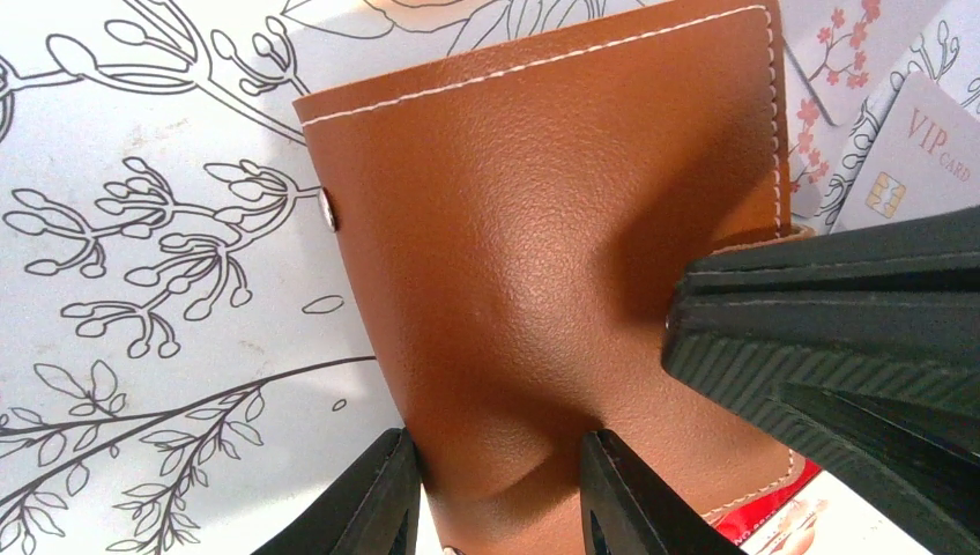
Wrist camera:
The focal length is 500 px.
Find the gripper displacement, left-right and up-down in the camera view, that aligns it with the pale VIP card near (917, 182). (Unit: cm)
right by 10.5 centimeters / up by 4.0 centimeters
How far ahead of the fingertips, in the direction they point, is the pale VIP card near (917, 182)? (Unit: cm)
5.3 centimeters
